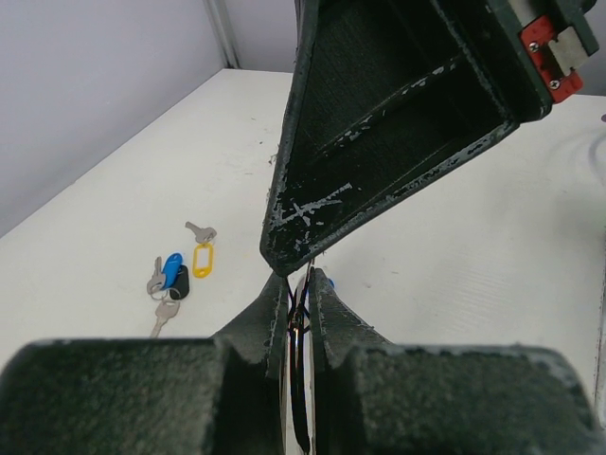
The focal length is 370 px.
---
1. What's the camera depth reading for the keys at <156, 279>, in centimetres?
41.4 cm
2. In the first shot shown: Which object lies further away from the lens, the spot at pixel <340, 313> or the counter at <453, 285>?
the counter at <453, 285>
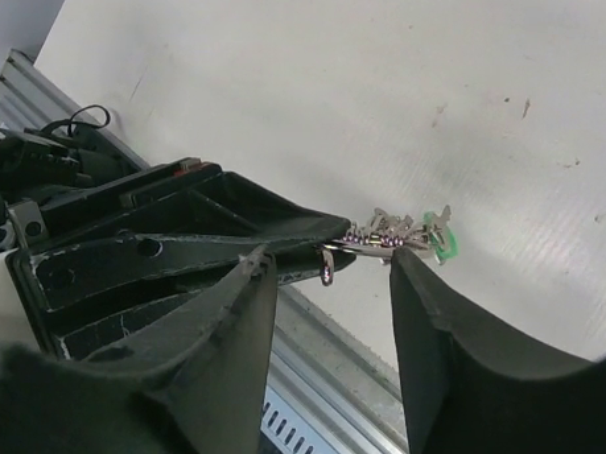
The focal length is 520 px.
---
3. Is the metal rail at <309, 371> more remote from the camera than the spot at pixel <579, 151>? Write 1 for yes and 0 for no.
1
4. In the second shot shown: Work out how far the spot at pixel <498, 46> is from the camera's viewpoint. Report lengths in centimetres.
39.5 cm
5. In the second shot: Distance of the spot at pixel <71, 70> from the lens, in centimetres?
67.4 cm
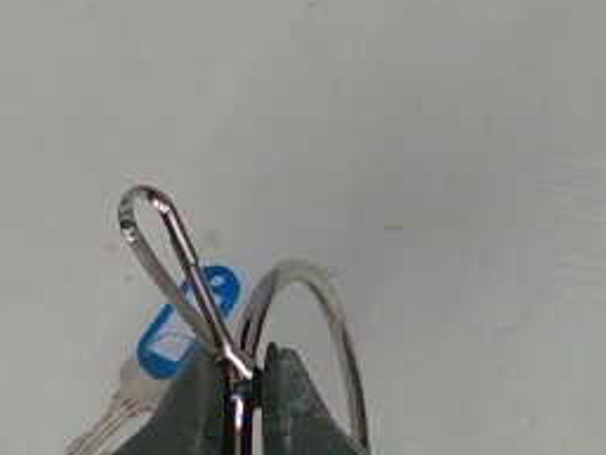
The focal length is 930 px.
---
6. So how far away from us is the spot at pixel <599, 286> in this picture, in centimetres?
31.4 cm
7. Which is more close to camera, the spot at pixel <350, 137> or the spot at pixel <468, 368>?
the spot at pixel <468, 368>
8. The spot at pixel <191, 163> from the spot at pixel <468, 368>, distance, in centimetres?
14.1 cm
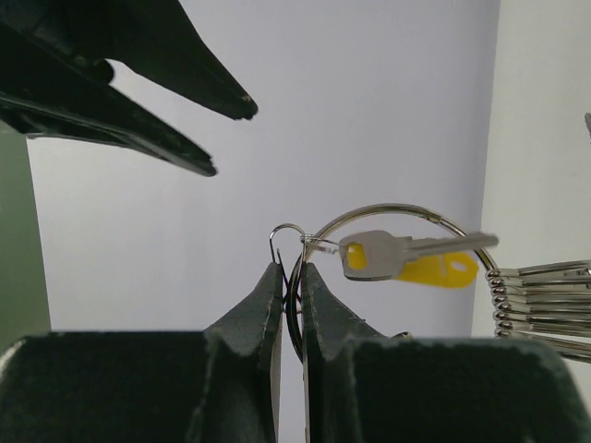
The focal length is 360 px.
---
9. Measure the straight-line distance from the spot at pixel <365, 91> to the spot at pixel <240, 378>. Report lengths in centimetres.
63.0 cm
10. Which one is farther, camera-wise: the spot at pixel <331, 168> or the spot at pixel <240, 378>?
the spot at pixel <331, 168>
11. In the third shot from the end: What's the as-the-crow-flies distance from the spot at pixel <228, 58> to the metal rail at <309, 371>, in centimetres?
32.6 cm
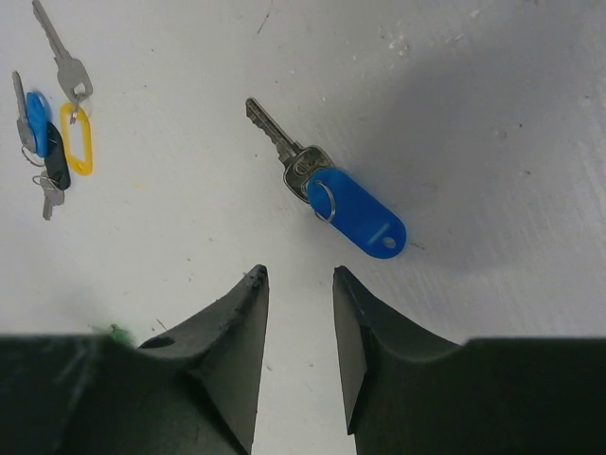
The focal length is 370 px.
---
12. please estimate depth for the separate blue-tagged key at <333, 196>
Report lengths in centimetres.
15.5 cm
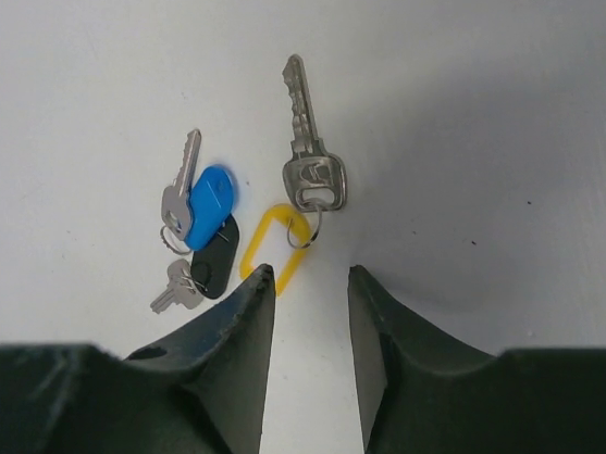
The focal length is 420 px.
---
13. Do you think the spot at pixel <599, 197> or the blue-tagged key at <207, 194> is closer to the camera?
the spot at pixel <599, 197>
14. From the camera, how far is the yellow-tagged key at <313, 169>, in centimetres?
14.7 cm
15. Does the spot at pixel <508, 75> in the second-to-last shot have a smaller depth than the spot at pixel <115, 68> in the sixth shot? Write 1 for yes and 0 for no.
1
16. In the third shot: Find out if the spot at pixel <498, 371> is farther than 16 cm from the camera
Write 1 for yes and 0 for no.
1
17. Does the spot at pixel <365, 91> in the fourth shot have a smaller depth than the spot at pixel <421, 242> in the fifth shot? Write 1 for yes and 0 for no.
0
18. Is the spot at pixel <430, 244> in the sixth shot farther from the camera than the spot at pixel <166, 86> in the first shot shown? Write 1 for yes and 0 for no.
0
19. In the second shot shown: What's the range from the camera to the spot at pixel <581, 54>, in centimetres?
36.2 cm
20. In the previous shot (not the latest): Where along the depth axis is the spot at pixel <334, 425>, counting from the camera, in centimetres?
23.2 cm
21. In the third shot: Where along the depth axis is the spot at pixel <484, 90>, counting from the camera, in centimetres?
37.0 cm
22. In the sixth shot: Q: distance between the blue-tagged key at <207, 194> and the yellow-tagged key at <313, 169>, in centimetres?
5.4 cm
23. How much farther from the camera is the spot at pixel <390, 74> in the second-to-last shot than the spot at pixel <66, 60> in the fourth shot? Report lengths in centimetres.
2.4 cm
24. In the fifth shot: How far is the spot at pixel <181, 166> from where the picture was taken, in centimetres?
19.7 cm
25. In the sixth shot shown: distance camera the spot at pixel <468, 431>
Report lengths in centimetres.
4.4 cm
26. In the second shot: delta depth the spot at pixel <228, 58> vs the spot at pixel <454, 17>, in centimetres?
12.5 cm
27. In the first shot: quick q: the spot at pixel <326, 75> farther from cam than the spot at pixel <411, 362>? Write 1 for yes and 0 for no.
1
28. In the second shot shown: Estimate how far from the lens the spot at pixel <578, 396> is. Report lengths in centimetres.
4.1 cm
